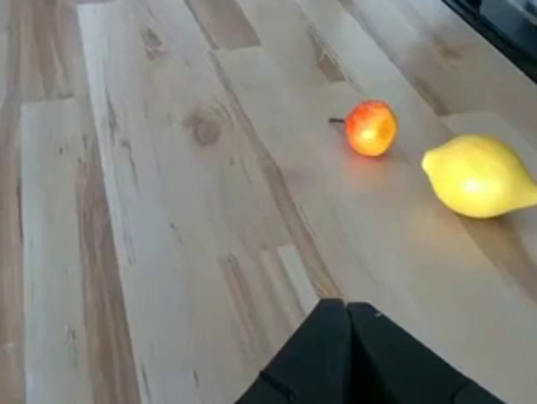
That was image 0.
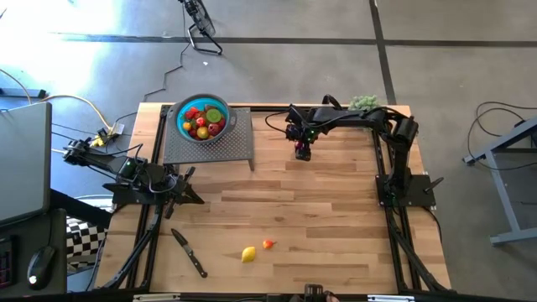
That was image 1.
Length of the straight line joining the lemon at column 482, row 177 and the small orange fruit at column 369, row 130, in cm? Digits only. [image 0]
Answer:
7.6
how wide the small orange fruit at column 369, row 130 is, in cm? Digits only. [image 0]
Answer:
3.1
